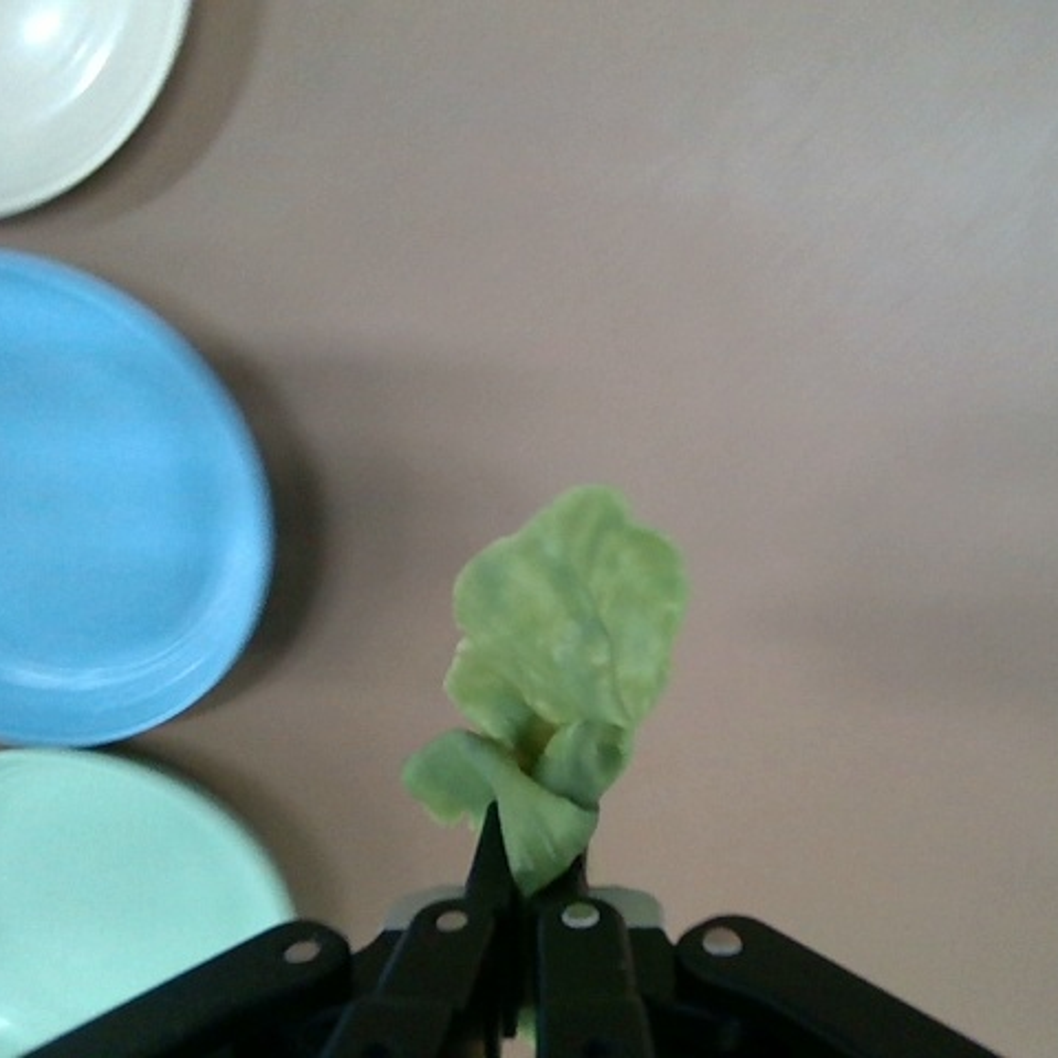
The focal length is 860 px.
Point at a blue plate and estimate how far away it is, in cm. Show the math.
Location: (76, 501)
Edges: (78, 272), (78, 743)
Span in the image = 743 - 272 = 471 px
True span ~ 19.3 cm
Distance from the camera = focal length * true span / span in the image = 860 * 19.3 / 471 = 35.2 cm
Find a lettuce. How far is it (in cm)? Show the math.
Location: (571, 605)
Edges: (469, 821), (624, 502)
Span in the image = sqrt((624 - 469)**2 + (821 - 502)**2) = 355 px
True span ~ 6.3 cm
Distance from the camera = focal length * true span / span in the image = 860 * 6.3 / 355 = 15.3 cm
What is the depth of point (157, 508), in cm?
34.2
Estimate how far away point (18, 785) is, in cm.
38.2
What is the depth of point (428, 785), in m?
0.155
